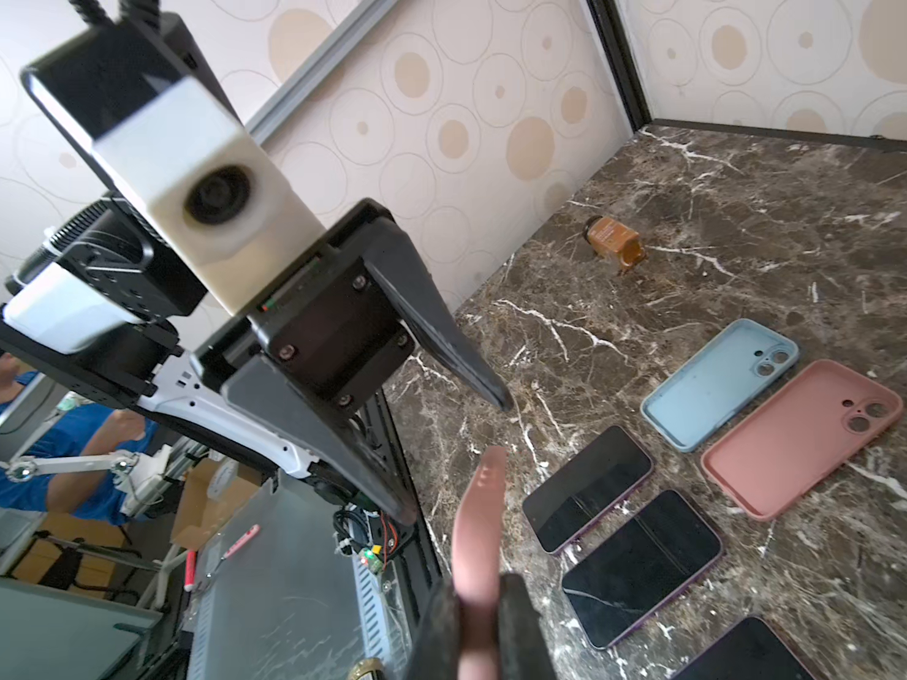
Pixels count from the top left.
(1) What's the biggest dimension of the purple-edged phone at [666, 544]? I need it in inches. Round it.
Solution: 6 in
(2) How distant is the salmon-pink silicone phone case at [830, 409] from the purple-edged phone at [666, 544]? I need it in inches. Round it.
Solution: 7 in
